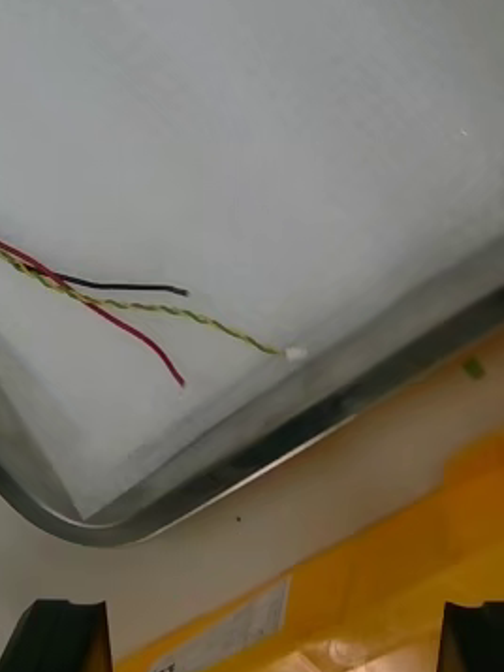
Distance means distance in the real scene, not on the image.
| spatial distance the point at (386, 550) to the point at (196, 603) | 4.1 inches |
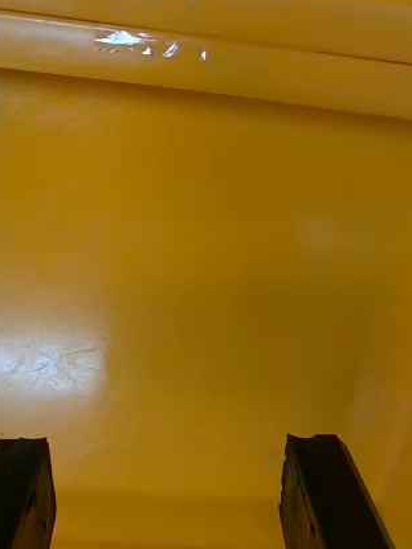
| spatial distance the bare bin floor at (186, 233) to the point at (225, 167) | 1.4 inches |
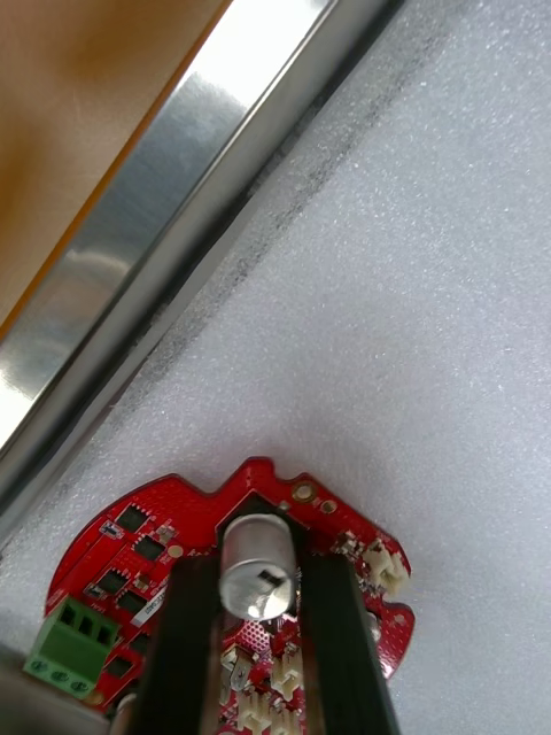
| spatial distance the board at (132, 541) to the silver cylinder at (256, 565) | 1.4 inches |
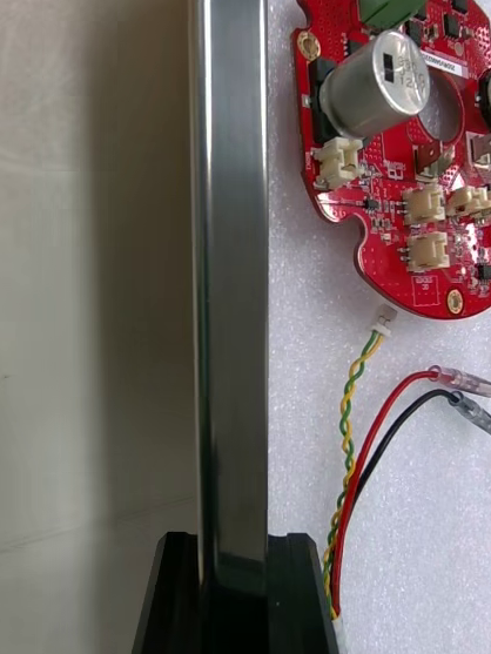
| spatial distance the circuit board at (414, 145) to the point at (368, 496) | 5.2 inches |
